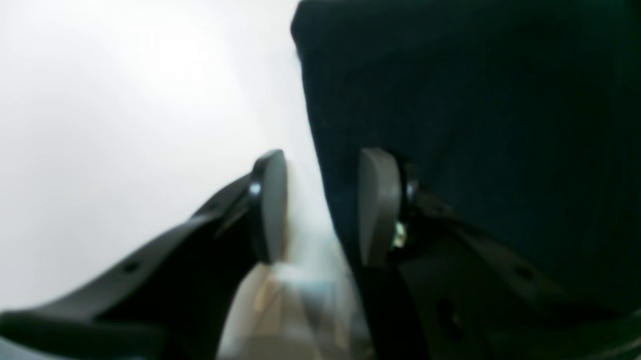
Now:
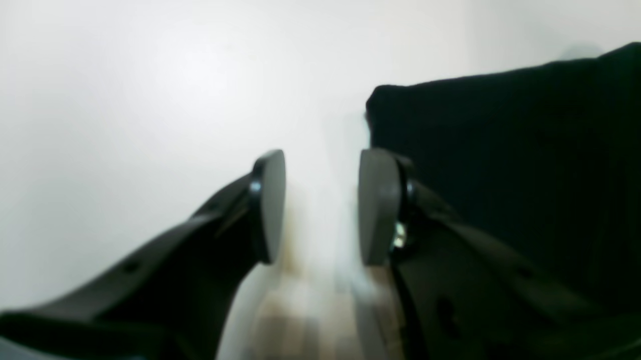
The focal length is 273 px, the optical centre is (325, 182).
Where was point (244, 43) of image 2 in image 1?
out of view
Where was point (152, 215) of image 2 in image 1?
[21, 209]
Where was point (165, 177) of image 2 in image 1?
[31, 157]
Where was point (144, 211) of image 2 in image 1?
[10, 203]
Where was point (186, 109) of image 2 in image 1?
[47, 61]
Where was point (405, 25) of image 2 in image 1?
out of view
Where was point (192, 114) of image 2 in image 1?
[57, 67]
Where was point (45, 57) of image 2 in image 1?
out of view
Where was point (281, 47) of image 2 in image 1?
out of view
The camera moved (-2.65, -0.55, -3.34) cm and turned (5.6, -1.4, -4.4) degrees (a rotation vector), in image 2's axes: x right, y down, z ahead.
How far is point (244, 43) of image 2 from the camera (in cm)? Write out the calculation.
Match in image 1: out of view, so can't triangulate
Depth by eye: about 14.8 cm
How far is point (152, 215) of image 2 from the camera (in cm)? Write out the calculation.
Match in image 1: (21, 209)
Lens distortion: too large to triangulate
Depth by eye: about 13.6 cm
